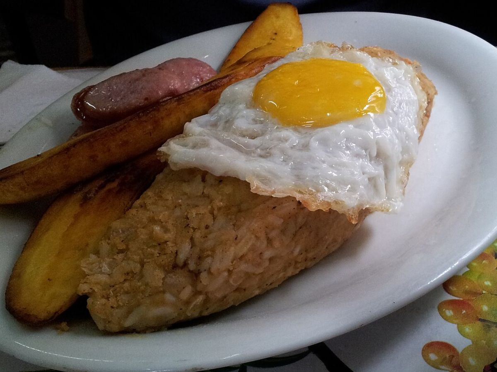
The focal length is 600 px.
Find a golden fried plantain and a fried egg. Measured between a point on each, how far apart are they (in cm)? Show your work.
Golden fried plantain: at (72, 240), depth ≈ 23.3 cm
Fried egg: at (314, 131), depth ≈ 23.2 cm
Gap in the image plane ≈ 10.3 cm
Depth gap = 23.3 - 23.2 = 0.1 cm
Straight-line distance = √(gap in the image plane² + depth gap²) = √(10.3² + 0.1²) = 10.3 cm
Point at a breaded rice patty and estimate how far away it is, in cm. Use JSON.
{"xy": [208, 244], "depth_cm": 22.1}
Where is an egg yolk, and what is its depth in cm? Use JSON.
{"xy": [319, 92], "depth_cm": 23.8}
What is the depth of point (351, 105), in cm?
23.5
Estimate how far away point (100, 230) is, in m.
0.23
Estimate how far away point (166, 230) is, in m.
0.22
